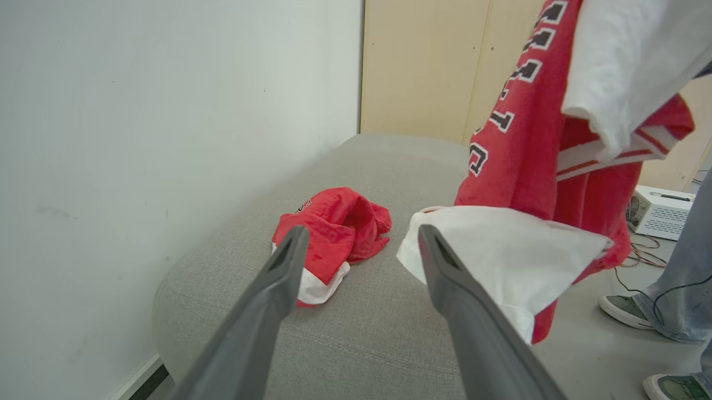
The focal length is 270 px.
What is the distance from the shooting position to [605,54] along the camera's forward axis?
0.12 meters

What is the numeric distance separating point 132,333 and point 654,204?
6.263 feet

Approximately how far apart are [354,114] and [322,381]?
1.38 m

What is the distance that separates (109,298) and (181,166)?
0.28 meters

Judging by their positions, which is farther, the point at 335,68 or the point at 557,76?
the point at 335,68

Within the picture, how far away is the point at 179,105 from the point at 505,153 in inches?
23.56

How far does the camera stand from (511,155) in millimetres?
168

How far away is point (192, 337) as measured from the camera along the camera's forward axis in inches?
15.08

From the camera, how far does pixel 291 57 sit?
85.0cm

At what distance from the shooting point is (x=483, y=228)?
6.91 inches

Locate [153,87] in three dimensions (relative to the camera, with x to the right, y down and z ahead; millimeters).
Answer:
(-365, -223, 473)

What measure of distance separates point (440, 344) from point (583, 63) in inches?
12.19

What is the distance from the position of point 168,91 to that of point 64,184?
23.8cm

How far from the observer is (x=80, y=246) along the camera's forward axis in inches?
15.97

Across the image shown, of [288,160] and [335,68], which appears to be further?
[335,68]

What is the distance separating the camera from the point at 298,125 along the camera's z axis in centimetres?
96.3

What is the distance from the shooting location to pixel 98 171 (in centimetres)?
41.4

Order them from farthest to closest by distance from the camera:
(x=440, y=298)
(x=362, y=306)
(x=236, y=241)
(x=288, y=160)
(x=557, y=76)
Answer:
1. (x=288, y=160)
2. (x=236, y=241)
3. (x=362, y=306)
4. (x=557, y=76)
5. (x=440, y=298)

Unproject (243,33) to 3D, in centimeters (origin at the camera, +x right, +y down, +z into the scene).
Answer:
(-27.5, -43.5, 64.7)

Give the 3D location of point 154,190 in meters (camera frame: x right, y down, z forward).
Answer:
(-0.388, -0.040, 0.513)

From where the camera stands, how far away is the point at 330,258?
0.35 meters

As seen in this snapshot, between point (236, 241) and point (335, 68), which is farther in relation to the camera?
point (335, 68)

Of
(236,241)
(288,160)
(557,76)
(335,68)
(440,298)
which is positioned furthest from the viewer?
(335,68)
